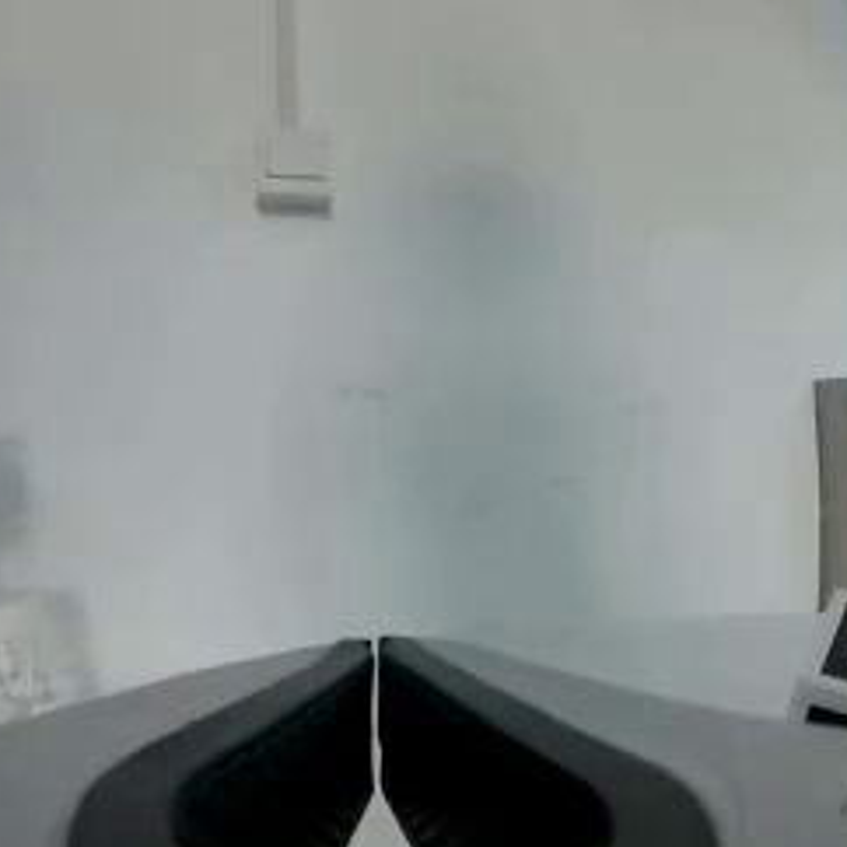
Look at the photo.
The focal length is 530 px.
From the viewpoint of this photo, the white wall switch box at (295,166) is 0.568 metres away.
